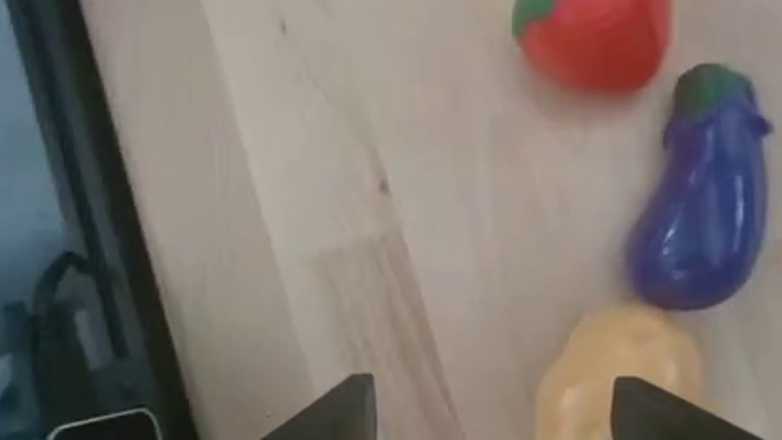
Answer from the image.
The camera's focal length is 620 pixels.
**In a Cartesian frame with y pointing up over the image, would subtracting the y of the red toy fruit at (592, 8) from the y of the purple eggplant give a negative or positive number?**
Negative

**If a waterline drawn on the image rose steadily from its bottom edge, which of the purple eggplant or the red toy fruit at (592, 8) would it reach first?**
The purple eggplant

